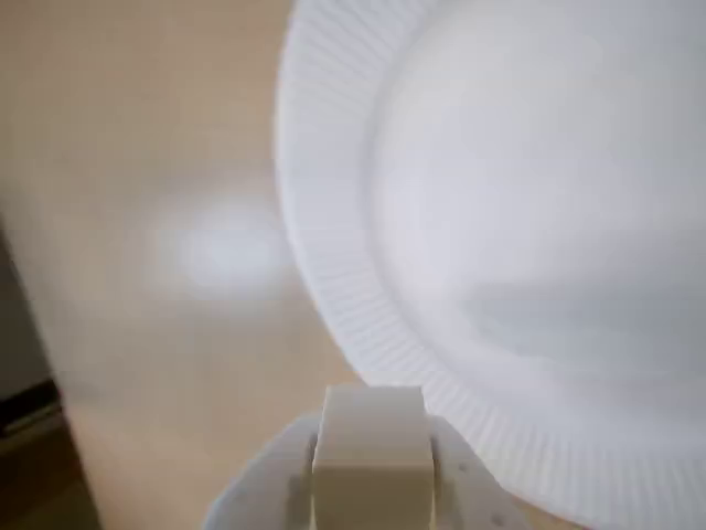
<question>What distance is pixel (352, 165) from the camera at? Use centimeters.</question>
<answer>I'd say 18 cm.</answer>
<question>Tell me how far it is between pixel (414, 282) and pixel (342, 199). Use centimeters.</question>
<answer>3 cm</answer>
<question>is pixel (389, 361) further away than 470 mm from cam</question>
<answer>nope</answer>
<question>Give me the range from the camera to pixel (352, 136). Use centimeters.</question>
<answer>Its depth is about 18 cm.</answer>
